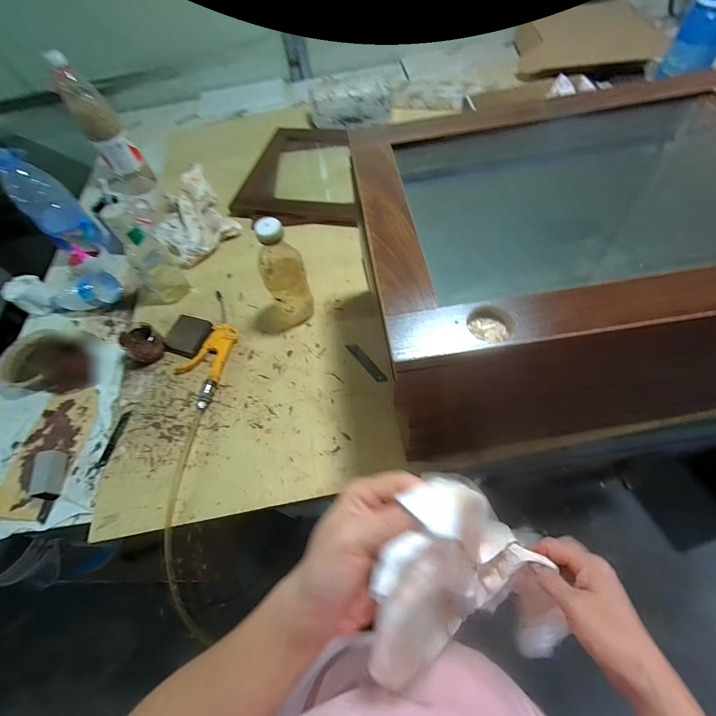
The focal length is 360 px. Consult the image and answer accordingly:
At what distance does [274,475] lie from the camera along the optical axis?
53.9cm

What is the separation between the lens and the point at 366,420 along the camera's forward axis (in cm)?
56.9

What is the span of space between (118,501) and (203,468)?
128 mm

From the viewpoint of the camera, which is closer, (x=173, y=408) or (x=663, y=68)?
(x=173, y=408)

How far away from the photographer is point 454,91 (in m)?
1.011

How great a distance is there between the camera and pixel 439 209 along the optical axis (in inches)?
14.31

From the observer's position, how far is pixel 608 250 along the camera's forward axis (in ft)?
1.044

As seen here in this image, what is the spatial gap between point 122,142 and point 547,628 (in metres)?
1.253

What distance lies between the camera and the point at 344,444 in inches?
21.89

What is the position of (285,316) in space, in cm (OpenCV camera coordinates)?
(-13.5, -7.7, 66.7)

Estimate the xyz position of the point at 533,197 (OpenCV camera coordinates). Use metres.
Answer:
(0.179, -0.163, 0.364)

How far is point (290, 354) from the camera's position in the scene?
2.136ft

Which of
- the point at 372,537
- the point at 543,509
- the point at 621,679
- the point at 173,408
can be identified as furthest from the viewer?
the point at 543,509

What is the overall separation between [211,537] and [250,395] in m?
0.991

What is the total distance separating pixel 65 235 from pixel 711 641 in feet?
6.624

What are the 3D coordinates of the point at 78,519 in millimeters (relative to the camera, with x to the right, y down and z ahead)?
(-426, 246, 545)

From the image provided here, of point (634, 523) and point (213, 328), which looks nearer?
point (213, 328)

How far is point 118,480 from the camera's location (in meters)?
0.557

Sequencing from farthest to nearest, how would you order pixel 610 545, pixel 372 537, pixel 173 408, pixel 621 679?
pixel 610 545, pixel 173 408, pixel 621 679, pixel 372 537

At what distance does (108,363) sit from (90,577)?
1218 millimetres

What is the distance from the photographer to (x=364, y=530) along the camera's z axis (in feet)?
0.763

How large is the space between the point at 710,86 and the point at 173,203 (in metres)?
0.961
